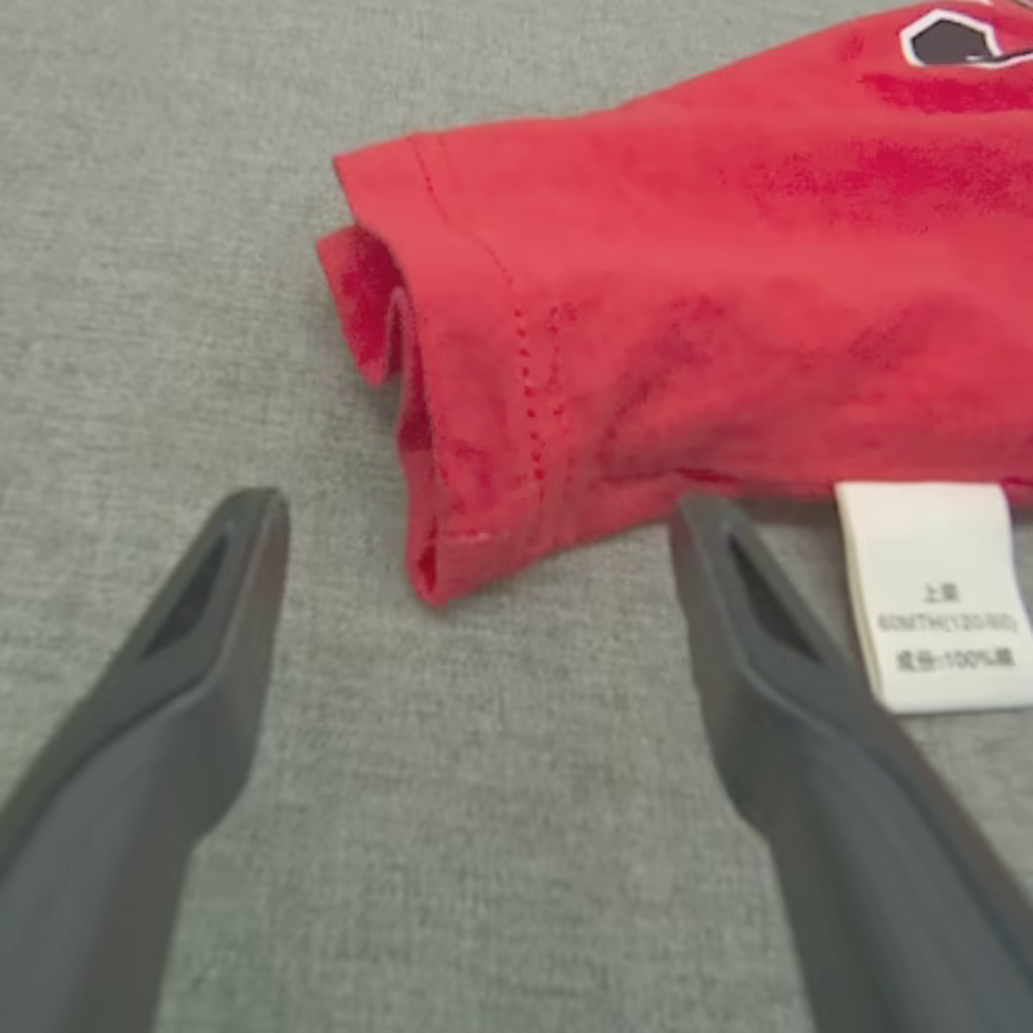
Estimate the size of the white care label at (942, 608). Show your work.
Actual span ≈ 3.2 cm
Edges: (921, 484), (961, 714)
Span in the image = √((961 - 921)² + (714 - 484)²) = 233 px
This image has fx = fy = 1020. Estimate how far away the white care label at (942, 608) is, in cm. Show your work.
Depth = focal length · actual span / span in the image = 1020 · 3.2 / 233 = 14.0 cm
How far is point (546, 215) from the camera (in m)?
0.16
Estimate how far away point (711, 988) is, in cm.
11.1
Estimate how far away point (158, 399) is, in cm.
15.0
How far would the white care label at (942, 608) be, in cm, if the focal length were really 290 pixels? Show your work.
Depth = focal length · actual span / span in the image = 290 · 3.2 / 233 = 4.0 cm
